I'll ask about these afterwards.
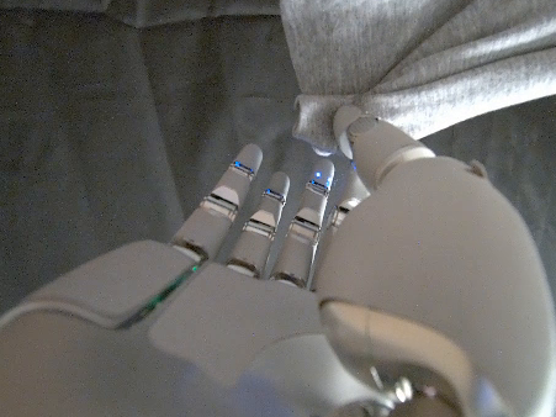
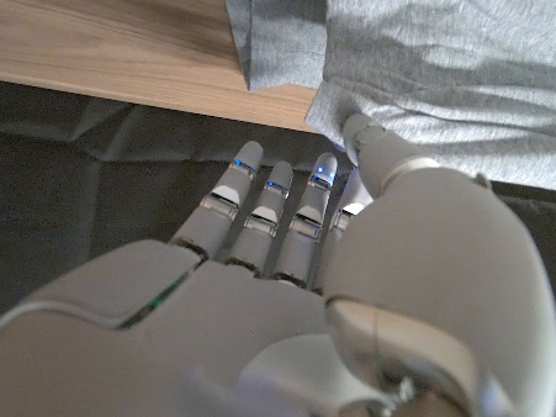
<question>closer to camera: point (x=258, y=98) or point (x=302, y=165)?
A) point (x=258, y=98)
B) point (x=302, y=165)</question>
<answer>A) point (x=258, y=98)</answer>
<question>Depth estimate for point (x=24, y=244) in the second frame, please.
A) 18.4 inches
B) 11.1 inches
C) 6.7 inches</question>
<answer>B) 11.1 inches</answer>
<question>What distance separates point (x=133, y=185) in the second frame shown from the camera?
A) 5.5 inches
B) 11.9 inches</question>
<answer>B) 11.9 inches</answer>
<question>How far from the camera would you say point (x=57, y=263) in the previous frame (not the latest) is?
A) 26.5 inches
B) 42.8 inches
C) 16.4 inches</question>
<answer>C) 16.4 inches</answer>
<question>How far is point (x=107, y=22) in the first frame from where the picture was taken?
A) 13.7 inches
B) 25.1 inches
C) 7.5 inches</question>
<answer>A) 13.7 inches</answer>
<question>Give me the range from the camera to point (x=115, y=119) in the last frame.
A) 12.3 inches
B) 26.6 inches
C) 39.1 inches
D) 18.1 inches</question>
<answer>A) 12.3 inches</answer>
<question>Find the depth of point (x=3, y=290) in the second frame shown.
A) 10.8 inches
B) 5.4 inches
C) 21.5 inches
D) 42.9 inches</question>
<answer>A) 10.8 inches</answer>
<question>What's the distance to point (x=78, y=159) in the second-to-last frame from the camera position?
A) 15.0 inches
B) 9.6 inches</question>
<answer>A) 15.0 inches</answer>
